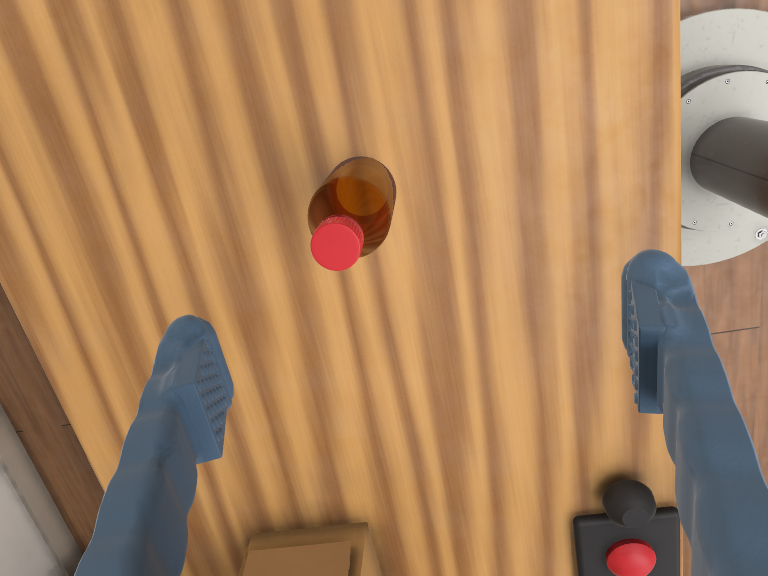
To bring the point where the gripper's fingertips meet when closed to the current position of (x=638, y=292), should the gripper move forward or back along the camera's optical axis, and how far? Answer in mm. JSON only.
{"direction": "back", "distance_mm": 32}

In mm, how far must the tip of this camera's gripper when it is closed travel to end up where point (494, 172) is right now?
365

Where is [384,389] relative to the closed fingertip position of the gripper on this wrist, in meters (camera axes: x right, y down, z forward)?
(-0.009, 0.099, 0.430)

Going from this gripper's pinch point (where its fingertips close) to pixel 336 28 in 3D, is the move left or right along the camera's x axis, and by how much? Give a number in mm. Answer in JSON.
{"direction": "left", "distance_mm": 50}

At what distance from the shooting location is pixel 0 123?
1.710ft

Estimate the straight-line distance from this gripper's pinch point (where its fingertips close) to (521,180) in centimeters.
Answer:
37.1

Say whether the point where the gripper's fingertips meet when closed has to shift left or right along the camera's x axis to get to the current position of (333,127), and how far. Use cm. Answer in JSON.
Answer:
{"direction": "left", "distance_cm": 5.6}

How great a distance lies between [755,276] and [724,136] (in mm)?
491

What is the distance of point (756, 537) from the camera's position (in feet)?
0.253

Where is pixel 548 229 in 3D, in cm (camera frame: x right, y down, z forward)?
(15.7, -5.6, 52.5)

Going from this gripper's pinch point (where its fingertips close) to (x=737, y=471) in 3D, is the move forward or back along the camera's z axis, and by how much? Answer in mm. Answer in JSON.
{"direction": "back", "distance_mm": 87}

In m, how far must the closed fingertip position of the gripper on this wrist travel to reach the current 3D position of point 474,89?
0.365

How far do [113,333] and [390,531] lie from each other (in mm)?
405

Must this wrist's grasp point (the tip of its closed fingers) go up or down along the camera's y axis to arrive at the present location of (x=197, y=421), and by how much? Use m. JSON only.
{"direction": "down", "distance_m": 0.023}

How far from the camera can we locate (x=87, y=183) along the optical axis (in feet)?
1.766

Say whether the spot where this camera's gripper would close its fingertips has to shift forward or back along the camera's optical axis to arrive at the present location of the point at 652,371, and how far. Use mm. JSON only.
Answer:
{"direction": "back", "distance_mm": 43}

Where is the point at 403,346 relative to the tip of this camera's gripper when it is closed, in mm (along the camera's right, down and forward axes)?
(11, 50, 408)

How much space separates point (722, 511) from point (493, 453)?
1.885 ft

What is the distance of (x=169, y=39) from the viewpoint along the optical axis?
19.01 inches

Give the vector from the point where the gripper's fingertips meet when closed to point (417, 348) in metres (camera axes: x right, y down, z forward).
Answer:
(0.026, 0.052, 0.408)
